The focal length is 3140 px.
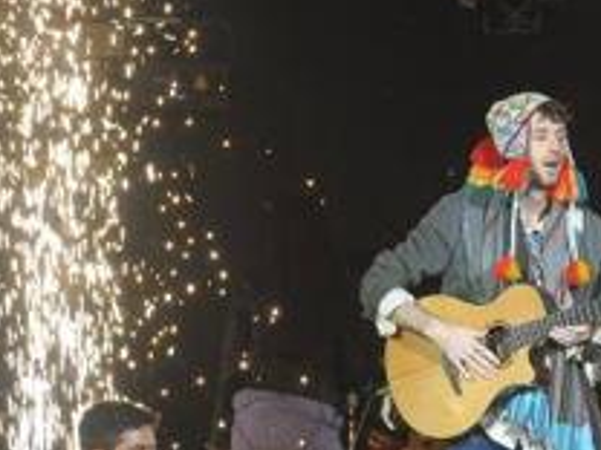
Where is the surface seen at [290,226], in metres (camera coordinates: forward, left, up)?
(24.54, 0.08, -0.01)

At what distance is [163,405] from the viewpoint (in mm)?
22909

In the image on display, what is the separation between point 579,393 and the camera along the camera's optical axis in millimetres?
11845

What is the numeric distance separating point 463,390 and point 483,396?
88 millimetres

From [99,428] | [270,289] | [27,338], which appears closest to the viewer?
[99,428]

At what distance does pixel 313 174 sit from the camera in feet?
81.9

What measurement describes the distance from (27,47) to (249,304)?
13.5ft

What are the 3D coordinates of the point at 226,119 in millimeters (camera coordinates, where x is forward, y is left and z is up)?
(24946, 582, 836)

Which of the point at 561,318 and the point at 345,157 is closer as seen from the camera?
the point at 561,318

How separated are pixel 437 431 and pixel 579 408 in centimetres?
54

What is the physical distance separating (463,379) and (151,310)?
11781mm

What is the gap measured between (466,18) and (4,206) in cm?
587

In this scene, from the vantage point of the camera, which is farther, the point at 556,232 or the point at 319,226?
the point at 319,226

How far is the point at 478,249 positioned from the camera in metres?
12.1

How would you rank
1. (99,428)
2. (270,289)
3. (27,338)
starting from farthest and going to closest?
(270,289) → (27,338) → (99,428)

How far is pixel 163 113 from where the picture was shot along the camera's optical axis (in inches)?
878

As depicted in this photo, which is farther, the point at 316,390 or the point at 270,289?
the point at 270,289

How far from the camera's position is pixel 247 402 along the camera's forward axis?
686 inches

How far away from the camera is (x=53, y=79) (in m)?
20.2

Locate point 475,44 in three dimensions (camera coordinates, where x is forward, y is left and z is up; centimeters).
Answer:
(2506, -140, 144)

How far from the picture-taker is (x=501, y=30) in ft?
61.1

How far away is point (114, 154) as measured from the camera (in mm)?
22996

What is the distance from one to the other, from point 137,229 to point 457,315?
1203cm
